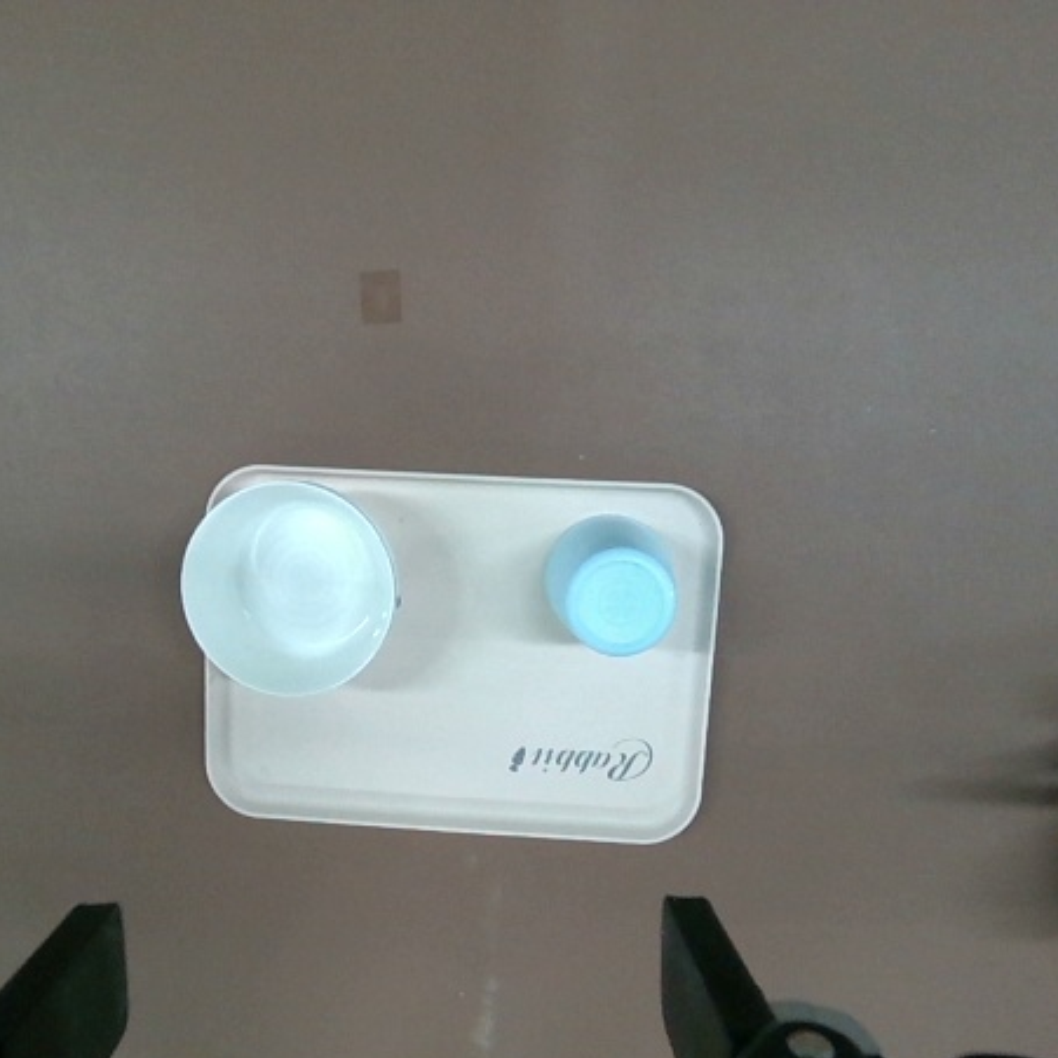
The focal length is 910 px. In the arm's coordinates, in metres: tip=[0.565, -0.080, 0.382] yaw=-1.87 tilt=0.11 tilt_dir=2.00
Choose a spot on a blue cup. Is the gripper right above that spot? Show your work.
Blue cup: pixel (611, 587)
Going straight down, the gripper lands at: (491, 572)
Offset right in the image ~ 0.064 m
Offset up in the image ~ 0.007 m
Image right, in the arm's axes = (cos(yaw), sin(yaw)) = (cos(-1.87), sin(-1.87)) = (-0.295, -0.956)
Image up, in the arm's axes = (-sin(yaw), cos(yaw)) = (0.956, -0.295)
Move = offset right * image right + offset up * image up = 0.064 * (-0.295, -0.956) + 0.007 * (0.956, -0.295) = (-0.012, -0.063) m
New position = tip + move = (0.565, -0.080) + (-0.012, -0.063) = (0.553, -0.143) m
Distance to move = sqrt((-0.012)**2 + (-0.063)**2) = 0.064 m
Lined up (within 0.02 m)? 0.064 >= 0.02, so no
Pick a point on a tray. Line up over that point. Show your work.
Tray: pixel (402, 787)
Going straight down, the gripper lands at: (491, 572)
Offset right in the image ~ -0.058 m
Offset up in the image ~ -0.135 m
Image right, in the arm's axes = (cos(yaw), sin(yaw)) = (cos(-1.87), sin(-1.87)) = (-0.295, -0.956)
Image up, in the arm's axes = (-sin(yaw), cos(yaw)) = (0.956, -0.295)
Move = offset right * image right + offset up * image up = -0.058 * (-0.295, -0.956) + (-0.135) * (0.956, -0.295) = (-0.112, 0.095) m
New position = tip + move = (0.565, -0.080) + (-0.112, 0.095) = (0.453, 0.015) m
Distance to move = sqrt((-0.112)**2 + 0.095**2) = 0.147 m
Lined up before the move (within 0.02 m)? 0.147 >= 0.02, so no
